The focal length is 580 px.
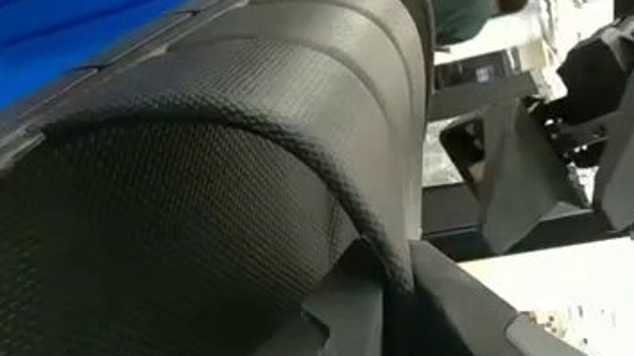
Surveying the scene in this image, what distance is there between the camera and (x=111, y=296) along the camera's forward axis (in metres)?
0.125

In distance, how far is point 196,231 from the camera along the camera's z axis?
0.435ft

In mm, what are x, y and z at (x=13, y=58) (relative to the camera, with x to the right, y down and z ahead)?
(-228, -90, 438)

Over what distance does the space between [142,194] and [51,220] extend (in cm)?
1.9

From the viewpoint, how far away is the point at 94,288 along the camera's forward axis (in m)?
0.121

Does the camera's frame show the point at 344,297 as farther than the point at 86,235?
No

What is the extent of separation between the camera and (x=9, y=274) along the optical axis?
0.350 ft

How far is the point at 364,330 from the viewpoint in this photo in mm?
70

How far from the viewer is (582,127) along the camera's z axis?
271mm

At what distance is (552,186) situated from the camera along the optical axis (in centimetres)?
28.6

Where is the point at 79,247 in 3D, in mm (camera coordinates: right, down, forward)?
(-47, 14, 117)

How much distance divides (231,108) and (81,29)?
1.294 ft

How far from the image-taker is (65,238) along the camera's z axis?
11.4 cm

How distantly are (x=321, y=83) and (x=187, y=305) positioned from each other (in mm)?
67

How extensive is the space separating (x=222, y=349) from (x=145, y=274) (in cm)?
2.7

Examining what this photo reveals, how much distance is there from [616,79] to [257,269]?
190 mm

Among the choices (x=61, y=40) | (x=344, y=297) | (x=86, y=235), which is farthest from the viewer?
(x=61, y=40)

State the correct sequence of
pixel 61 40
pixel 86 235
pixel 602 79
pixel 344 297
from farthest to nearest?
1. pixel 61 40
2. pixel 602 79
3. pixel 86 235
4. pixel 344 297

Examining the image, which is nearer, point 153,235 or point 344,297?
point 344,297

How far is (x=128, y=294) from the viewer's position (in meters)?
0.127

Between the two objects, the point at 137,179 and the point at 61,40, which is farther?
the point at 61,40

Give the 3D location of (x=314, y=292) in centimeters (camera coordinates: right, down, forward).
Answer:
(0.0, 1.6, 8.1)
